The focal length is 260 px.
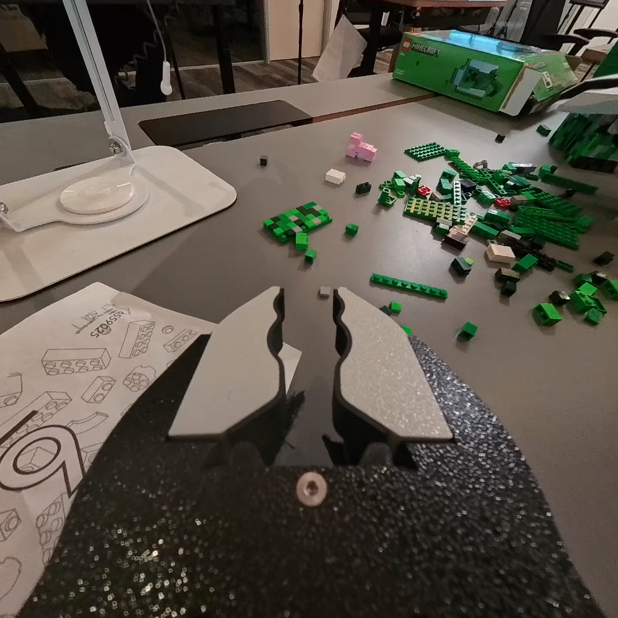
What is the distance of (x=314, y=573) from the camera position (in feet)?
0.131

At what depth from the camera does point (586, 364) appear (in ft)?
0.624

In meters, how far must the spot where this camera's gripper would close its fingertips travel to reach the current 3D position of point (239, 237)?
0.135

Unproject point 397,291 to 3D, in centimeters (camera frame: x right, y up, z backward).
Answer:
(7.5, 1.5, -22.0)

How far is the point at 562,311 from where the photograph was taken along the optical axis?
0.220 m

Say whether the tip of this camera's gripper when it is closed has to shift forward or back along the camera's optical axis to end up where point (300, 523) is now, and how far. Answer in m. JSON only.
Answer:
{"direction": "back", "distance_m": 0.099}

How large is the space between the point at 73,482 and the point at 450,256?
30.7 centimetres

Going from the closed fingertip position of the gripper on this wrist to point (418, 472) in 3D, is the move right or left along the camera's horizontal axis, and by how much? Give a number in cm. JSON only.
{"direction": "right", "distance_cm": 2.3}

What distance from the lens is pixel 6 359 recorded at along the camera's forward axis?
14.0 cm

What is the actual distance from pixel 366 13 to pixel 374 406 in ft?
11.562

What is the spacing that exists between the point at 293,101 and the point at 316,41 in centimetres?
454.8

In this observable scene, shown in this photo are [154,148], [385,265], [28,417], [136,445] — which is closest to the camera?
[136,445]

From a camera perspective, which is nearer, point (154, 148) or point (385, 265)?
point (385, 265)

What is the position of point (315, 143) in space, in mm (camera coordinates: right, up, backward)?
(9, 244, -382)

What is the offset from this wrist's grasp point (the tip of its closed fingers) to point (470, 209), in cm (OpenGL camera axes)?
(19.0, 10.9, -16.3)

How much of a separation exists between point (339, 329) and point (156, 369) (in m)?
0.126

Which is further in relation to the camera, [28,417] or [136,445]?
[28,417]

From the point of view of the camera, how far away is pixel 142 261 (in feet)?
0.719

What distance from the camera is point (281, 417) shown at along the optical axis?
7.7 centimetres

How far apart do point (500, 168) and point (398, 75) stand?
42.2 centimetres

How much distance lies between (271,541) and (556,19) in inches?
104.06

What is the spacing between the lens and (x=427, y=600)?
0.038 metres

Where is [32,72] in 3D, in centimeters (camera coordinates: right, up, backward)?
(-260.7, 223.0, -244.9)

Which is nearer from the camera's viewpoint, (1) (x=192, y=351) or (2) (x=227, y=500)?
(2) (x=227, y=500)

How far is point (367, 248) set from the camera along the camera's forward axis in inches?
9.87

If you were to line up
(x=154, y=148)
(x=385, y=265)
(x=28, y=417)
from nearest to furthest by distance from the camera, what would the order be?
(x=28, y=417), (x=385, y=265), (x=154, y=148)

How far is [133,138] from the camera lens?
349 millimetres
